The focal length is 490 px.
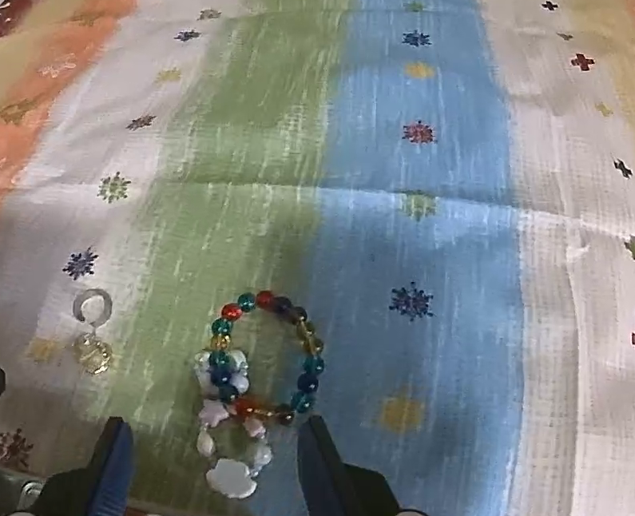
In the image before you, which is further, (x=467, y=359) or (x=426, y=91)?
(x=426, y=91)

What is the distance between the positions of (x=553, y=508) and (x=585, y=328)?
0.309 feet

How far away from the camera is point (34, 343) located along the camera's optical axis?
24.2 cm

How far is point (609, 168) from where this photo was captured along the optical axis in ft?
0.941

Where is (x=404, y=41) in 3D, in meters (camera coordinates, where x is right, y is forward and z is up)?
(0.076, 0.367, 0.174)

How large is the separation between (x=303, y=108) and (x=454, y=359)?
0.192 m

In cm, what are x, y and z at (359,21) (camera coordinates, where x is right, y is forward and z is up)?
(4.4, 38.9, 20.4)

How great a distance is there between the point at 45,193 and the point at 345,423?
254 mm

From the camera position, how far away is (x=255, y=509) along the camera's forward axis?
197mm

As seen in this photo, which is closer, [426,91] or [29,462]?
[29,462]

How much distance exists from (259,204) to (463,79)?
183 mm

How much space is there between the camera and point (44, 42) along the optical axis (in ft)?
1.413

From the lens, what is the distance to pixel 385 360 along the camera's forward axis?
231 millimetres

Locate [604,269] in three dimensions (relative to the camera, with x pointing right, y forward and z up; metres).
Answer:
(0.168, 0.250, -0.002)

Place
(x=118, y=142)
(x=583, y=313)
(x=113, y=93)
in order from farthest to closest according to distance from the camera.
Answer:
(x=113, y=93), (x=118, y=142), (x=583, y=313)

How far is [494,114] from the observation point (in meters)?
0.313

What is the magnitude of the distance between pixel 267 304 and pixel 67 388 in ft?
0.384

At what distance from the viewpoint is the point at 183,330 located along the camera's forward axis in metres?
0.247

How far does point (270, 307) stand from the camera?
250 millimetres

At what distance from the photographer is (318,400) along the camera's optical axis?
223mm

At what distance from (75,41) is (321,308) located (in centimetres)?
38.4

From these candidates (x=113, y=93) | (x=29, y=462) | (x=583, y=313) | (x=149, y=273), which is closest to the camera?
(x=29, y=462)

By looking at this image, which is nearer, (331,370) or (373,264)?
(331,370)
